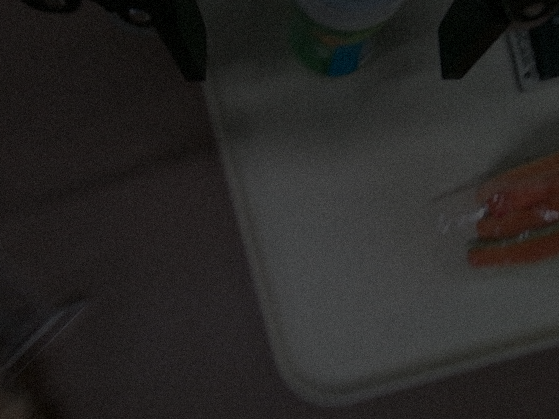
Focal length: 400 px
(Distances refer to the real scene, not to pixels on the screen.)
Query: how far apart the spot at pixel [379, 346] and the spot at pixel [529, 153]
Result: Somewhere around 14.7 cm.
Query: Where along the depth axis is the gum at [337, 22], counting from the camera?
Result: 16.5 cm from the camera.
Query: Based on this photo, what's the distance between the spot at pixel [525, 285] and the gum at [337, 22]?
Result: Looks like 18.7 cm.
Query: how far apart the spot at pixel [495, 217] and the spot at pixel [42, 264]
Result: Roughly 26.5 cm.
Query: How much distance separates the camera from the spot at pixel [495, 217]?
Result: About 21.9 cm.
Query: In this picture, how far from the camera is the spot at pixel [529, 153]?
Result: Looks like 23.3 cm.
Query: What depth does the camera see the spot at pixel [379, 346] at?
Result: 23.4 cm from the camera.
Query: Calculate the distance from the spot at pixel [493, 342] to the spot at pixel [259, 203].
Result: Around 16.3 cm, point to point.
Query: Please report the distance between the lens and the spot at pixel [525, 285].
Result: It's about 23.2 cm away.
